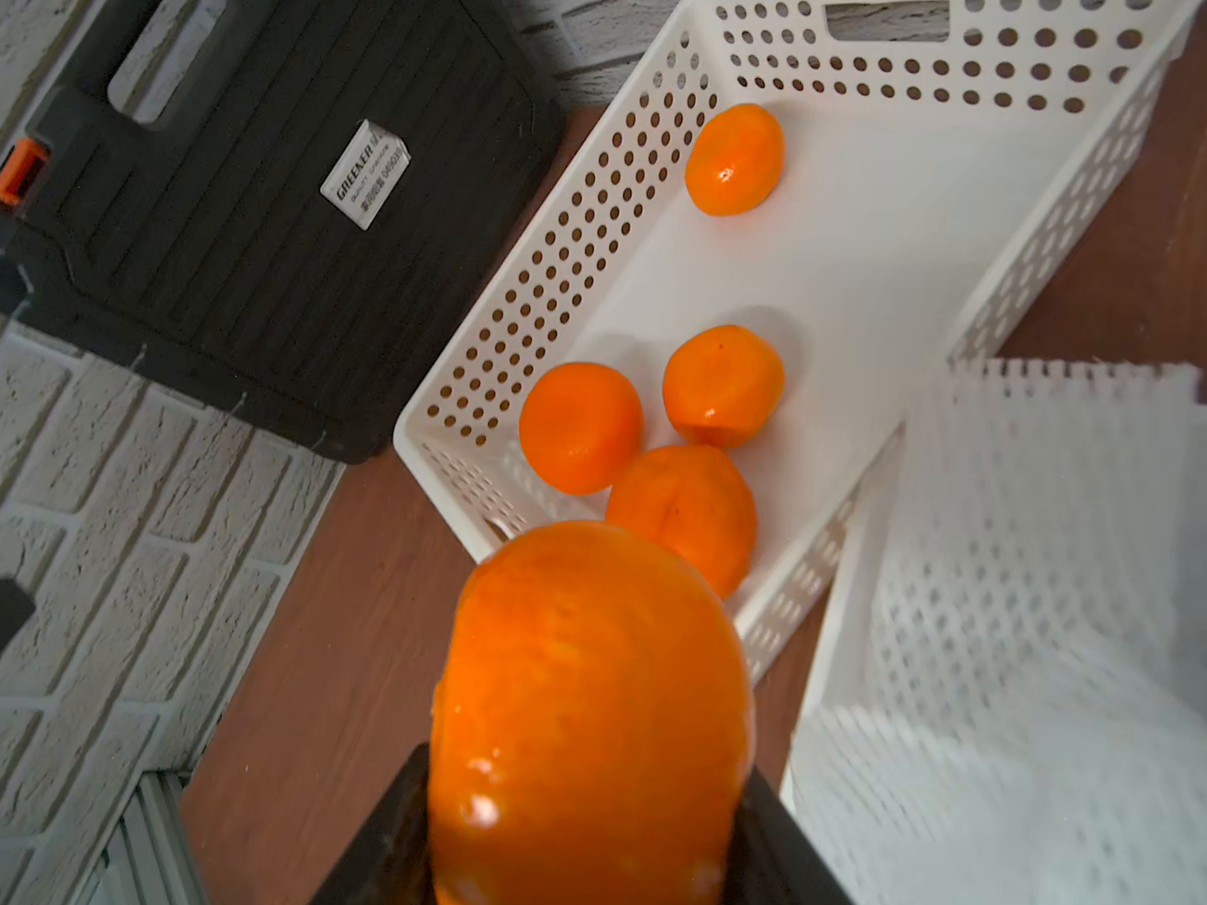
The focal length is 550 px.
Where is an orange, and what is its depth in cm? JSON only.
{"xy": [593, 711], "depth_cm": 7.0}
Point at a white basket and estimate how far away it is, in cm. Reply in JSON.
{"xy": [939, 197], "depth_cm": 28.5}
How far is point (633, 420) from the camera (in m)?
0.308
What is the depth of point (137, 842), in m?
0.505
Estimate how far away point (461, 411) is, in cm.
38.0
